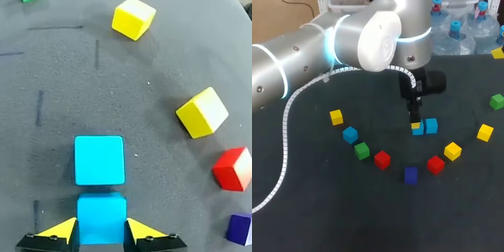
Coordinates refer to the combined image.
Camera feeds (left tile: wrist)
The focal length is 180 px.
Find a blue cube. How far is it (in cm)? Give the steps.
Pixel: (101, 217)
Opposite edges: (78, 218), (126, 218)
Span in pixels = 126 - 78 = 48 px
Actual span ≈ 2.9 cm
Distance = focal length × actual span / span in pixels = 180 × 2.9 / 48 = 10.9 cm
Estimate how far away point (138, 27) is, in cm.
13.6
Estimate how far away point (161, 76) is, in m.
0.15
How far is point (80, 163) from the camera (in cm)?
10.7
